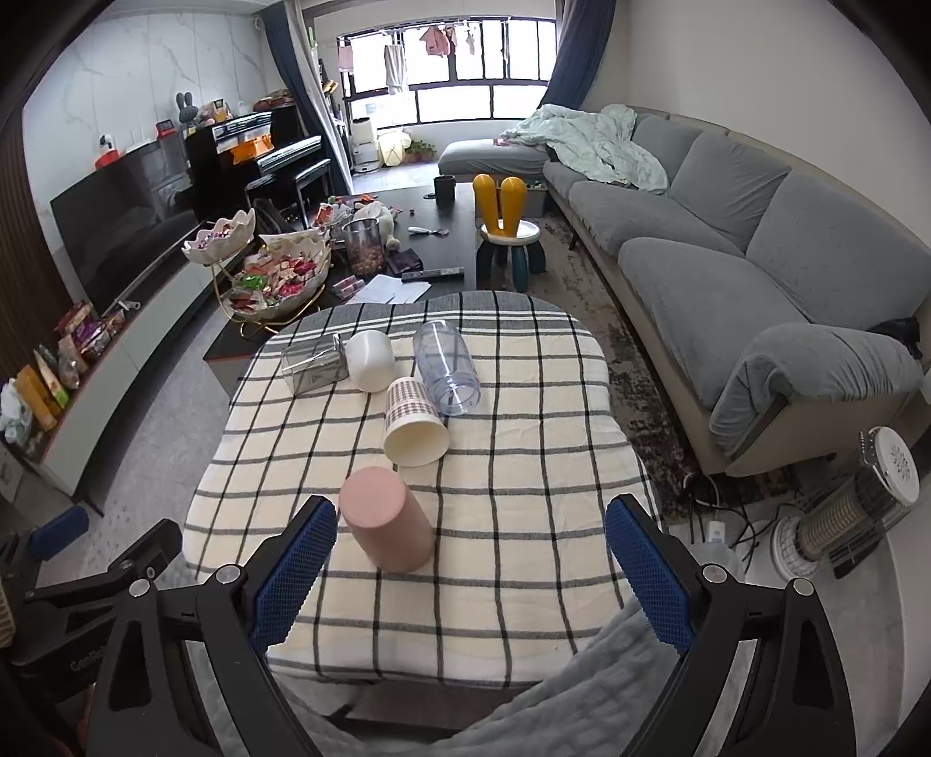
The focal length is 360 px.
<question>Distance from the pink cup located at (389, 524) to the white cup located at (370, 358)?</question>
<answer>Around 25.7 cm, point to point.</answer>
<question>Determine the physical width of the paper cup located at (415, 432).</question>
<answer>6.2 cm or so.</answer>
<question>How long is the paper cup located at (415, 432) please?</question>
<answer>Looks like 10.3 cm.</answer>
